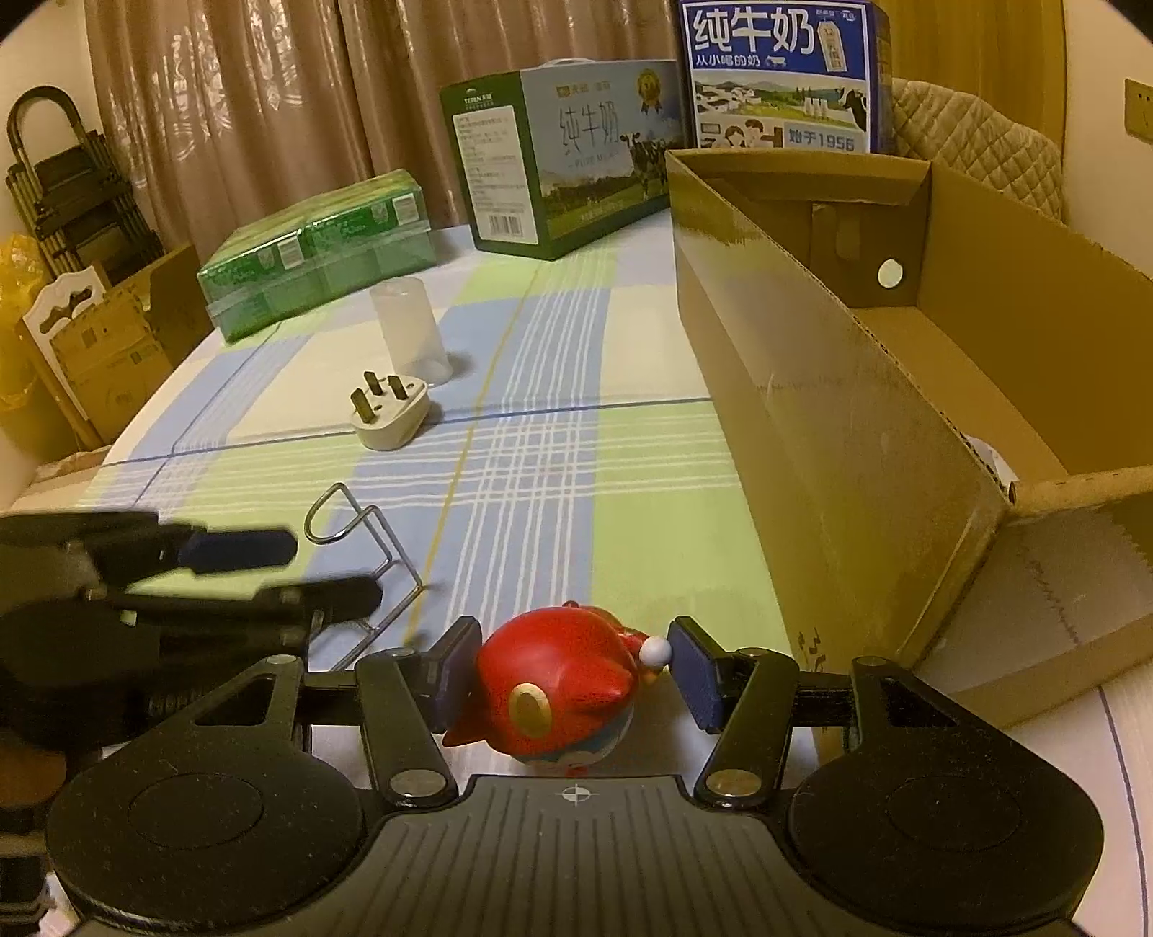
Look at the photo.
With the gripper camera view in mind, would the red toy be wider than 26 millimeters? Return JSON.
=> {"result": true}
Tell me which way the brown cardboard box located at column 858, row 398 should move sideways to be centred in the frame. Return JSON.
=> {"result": "left"}
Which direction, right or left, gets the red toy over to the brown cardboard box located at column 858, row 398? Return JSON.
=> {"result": "right"}
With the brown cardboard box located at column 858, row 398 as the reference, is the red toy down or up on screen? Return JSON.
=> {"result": "down"}
